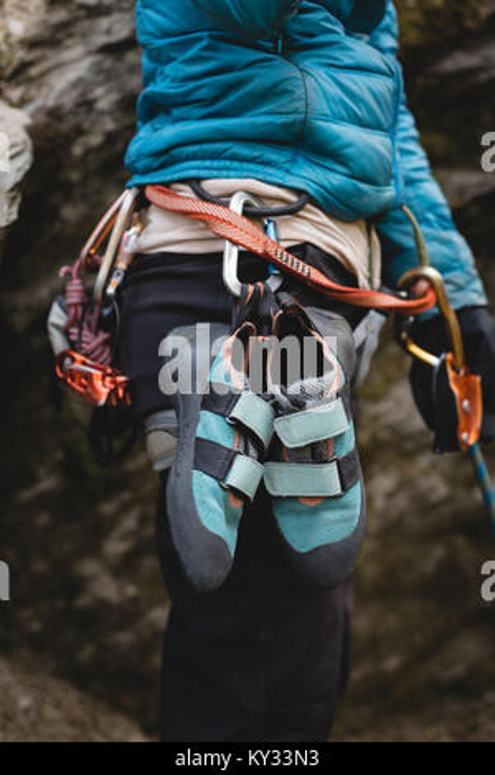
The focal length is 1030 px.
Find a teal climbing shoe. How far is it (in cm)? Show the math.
Pixel: (317, 452)
Opposite edges: (314, 310), (320, 584)
Apparent size = √((320 - 314)² + (584 - 310)²) = 274 px
Actual size ≈ 23.3 cm
Distance = focal length · actual size / apparent size = 1030 · 23.3 / 274 = 87.6 cm
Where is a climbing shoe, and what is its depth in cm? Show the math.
Pixel: (213, 449)
Opposite edges: (207, 591), (216, 324)
Apparent size = √((216 - 207)² + (591 - 324)²) = 267 px
Actual size ≈ 22.1 cm
Distance = focal length · actual size / apparent size = 1030 · 22.1 / 267 = 85.3 cm
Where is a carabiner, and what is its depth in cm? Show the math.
Pixel: (114, 244)
Opposite edges: (96, 317), (134, 188)
Apparent size = √((134 - 96)² + (317 - 188)²) = 134 px
Actual size ≈ 12.6 cm
Distance = focal length · actual size / apparent size = 1030 · 12.6 / 134 = 96.9 cm
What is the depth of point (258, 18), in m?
0.843
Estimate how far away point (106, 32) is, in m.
1.208
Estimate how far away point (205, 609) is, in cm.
99.4
